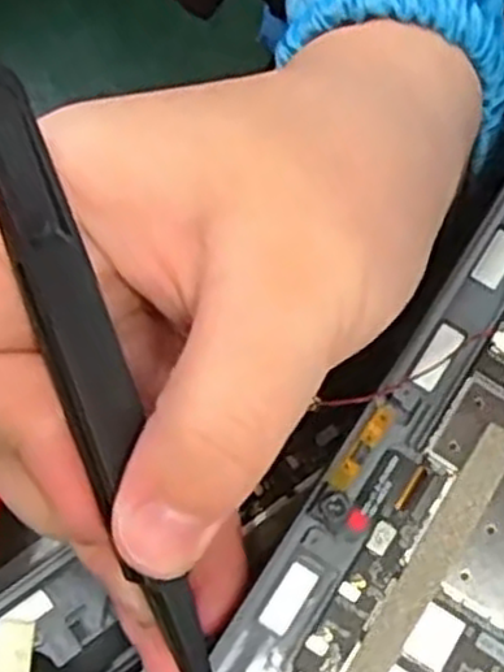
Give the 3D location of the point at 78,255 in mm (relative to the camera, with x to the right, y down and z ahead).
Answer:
(-26, -12, 143)

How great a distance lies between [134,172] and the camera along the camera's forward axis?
0.487 feet

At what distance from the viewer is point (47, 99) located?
0.324 meters

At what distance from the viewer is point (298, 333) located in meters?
0.141

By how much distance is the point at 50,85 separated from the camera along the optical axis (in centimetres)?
32.3

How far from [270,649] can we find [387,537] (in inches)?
1.17

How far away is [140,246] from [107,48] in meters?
0.195

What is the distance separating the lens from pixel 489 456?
6.74 inches

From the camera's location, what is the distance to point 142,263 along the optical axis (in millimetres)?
151

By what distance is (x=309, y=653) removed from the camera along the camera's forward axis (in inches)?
6.36

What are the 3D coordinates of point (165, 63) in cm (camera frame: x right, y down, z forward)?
(-2.9, -9.3, 32.7)

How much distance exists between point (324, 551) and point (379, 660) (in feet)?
0.073

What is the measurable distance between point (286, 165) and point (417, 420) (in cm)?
5.6

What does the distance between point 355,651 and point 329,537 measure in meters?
0.021

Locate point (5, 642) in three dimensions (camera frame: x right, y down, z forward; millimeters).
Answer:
(-58, 73, 216)

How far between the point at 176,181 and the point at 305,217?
0.070 feet

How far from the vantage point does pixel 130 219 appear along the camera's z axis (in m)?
0.149

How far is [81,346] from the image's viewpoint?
5.65 inches
